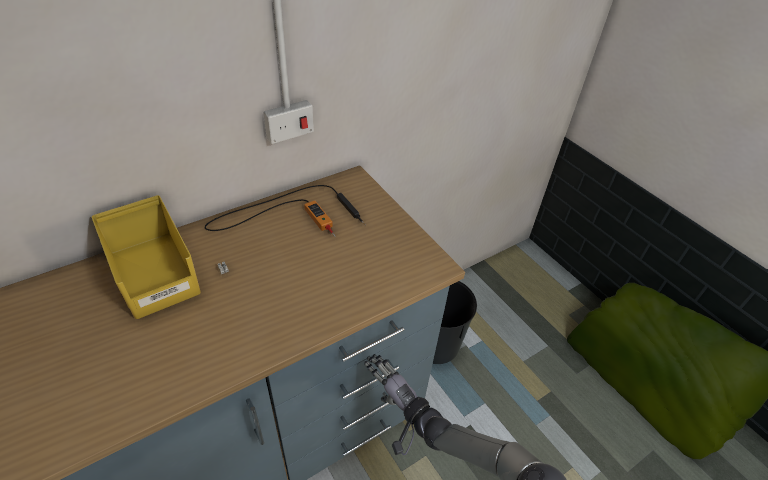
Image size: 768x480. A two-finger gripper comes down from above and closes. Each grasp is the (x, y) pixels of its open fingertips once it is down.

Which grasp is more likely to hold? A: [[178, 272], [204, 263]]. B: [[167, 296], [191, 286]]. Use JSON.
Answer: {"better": "A", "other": "too_narrow"}

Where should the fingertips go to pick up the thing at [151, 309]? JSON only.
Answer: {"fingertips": [[110, 299], [138, 287]]}

